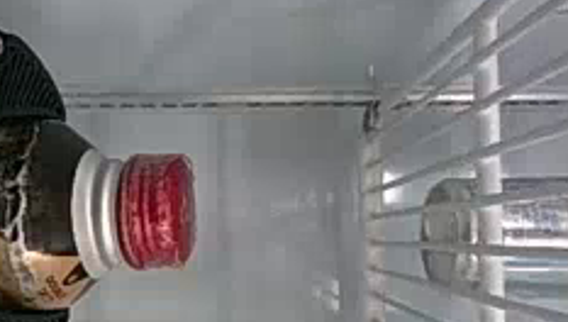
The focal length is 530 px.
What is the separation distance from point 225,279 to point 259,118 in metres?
0.117

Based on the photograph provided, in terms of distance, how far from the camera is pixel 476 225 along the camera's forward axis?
0.700 feet

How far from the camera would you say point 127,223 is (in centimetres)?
13.7

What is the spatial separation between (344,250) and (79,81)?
0.209 m

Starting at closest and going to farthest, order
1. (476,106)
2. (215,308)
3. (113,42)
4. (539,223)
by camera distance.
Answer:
(476,106) → (539,223) → (113,42) → (215,308)

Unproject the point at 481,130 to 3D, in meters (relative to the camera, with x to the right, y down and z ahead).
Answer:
(0.069, -0.010, 0.197)

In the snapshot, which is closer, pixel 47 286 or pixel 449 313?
pixel 47 286

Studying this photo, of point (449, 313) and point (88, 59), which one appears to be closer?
point (88, 59)

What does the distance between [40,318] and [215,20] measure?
0.477ft

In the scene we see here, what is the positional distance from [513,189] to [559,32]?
8.5cm

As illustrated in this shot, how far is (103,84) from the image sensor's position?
1.049 feet

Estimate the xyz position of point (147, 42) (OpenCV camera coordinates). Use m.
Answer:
(-0.066, -0.057, 0.257)

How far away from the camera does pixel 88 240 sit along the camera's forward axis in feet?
0.449

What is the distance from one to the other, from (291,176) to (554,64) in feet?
0.792

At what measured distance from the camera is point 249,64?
0.959 ft

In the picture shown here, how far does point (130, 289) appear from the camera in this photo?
1.191 ft

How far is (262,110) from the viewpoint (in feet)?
1.250

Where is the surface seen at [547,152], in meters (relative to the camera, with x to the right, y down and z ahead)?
(0.180, -0.005, 0.383)

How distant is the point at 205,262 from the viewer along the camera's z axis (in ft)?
1.212

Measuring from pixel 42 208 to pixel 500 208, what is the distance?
0.151 metres

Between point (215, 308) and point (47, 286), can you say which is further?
point (215, 308)

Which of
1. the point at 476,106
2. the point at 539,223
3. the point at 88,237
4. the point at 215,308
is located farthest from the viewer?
the point at 215,308

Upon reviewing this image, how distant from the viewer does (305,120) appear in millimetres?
384
